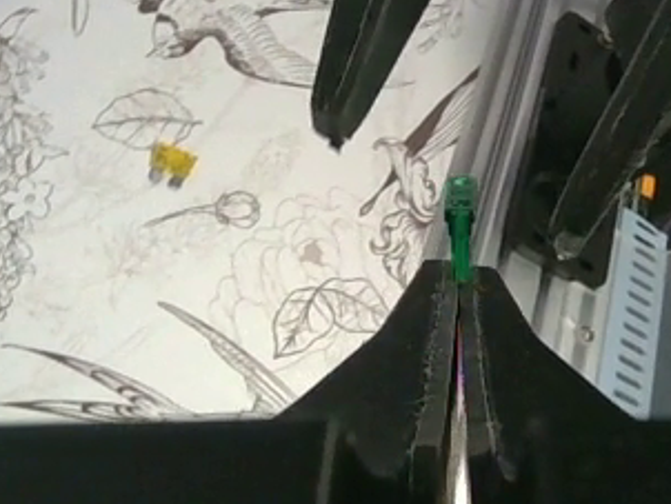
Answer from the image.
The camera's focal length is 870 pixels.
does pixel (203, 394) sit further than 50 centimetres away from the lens no
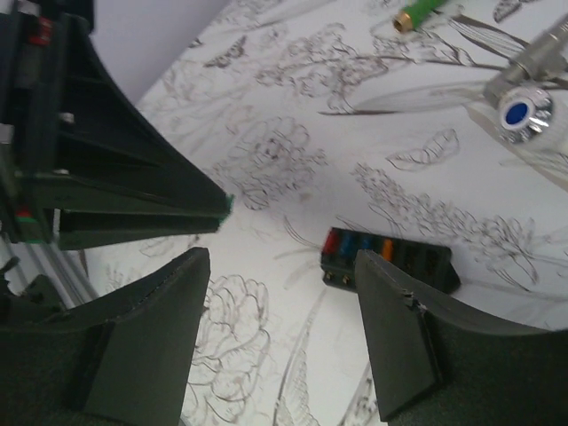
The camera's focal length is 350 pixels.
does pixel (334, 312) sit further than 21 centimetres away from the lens yes
